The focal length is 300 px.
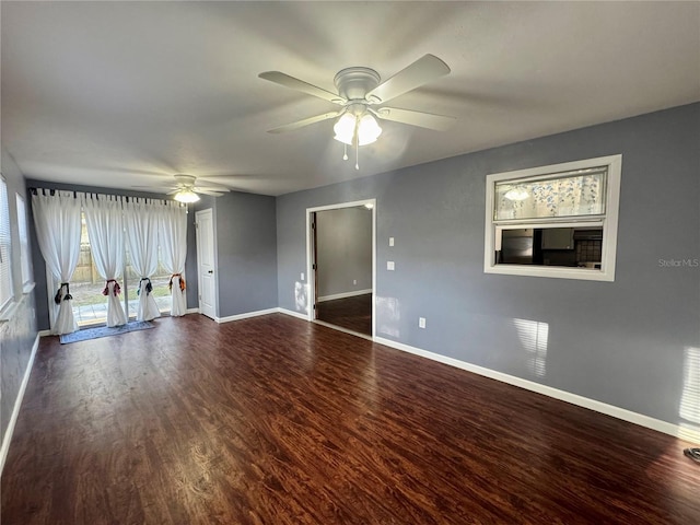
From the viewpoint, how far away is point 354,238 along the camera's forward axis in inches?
317

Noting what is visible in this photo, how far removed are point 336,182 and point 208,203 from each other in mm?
2576

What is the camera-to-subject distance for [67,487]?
1.83 metres

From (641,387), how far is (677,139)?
1925 mm

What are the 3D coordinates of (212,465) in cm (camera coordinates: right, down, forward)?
(-92, 136, 201)

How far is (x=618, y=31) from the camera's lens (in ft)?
4.58

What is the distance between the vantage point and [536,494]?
69.6 inches

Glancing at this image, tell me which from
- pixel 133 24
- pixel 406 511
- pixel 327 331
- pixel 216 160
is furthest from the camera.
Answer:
pixel 327 331

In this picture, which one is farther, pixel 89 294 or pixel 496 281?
pixel 89 294

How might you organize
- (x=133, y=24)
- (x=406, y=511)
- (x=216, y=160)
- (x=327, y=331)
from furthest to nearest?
(x=327, y=331), (x=216, y=160), (x=406, y=511), (x=133, y=24)

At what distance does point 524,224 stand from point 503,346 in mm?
1279

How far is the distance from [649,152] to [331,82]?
248 centimetres

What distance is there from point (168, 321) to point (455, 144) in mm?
5612

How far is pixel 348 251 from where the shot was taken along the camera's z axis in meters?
7.91

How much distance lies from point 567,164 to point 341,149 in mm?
2113

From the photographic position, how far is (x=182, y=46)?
1.48m

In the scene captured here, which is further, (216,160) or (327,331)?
(327,331)

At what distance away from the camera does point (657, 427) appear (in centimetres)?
234

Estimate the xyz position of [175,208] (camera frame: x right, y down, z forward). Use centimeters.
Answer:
(-332, -103, 570)

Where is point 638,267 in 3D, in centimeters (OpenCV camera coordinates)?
(230, 4, 239)

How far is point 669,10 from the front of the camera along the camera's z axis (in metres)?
1.27

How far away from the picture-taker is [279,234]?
6.17 m

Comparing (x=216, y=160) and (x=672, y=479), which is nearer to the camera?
(x=672, y=479)
